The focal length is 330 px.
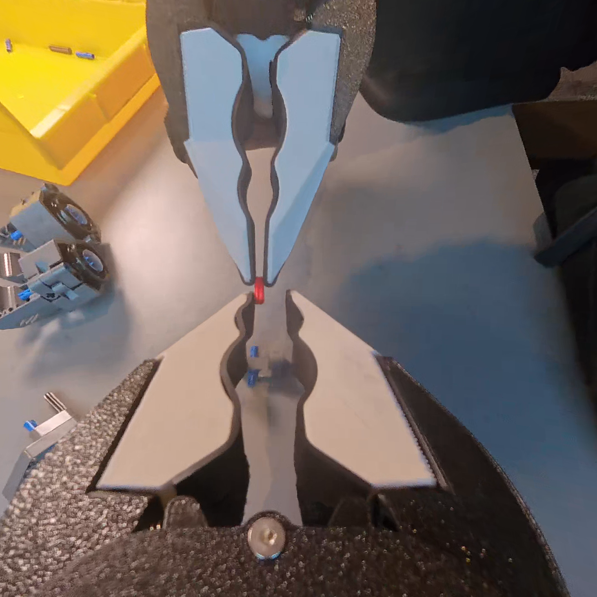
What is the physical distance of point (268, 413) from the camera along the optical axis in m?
0.182

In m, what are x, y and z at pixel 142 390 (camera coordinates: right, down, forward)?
(-0.041, 0.024, 0.080)

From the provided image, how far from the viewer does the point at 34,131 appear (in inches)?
9.35

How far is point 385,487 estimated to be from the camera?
0.061 metres

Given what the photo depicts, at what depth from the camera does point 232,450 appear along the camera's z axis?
0.066 m

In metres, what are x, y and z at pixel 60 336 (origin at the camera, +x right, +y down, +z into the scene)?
(-0.160, 0.027, 0.208)

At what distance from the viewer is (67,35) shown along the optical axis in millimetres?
381

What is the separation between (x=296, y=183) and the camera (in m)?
0.144

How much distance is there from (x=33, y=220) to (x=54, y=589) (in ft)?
0.755

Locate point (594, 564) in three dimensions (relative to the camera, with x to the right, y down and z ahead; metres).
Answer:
(0.132, 0.121, 0.146)

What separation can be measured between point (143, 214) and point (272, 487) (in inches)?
8.89

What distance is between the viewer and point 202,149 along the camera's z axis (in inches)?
5.60

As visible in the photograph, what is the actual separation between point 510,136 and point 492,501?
327 millimetres

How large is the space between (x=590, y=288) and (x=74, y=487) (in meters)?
0.243

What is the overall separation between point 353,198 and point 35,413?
263 mm

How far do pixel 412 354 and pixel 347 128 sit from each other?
0.218 meters

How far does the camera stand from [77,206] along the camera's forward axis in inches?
9.15

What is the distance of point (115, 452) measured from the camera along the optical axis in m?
0.064
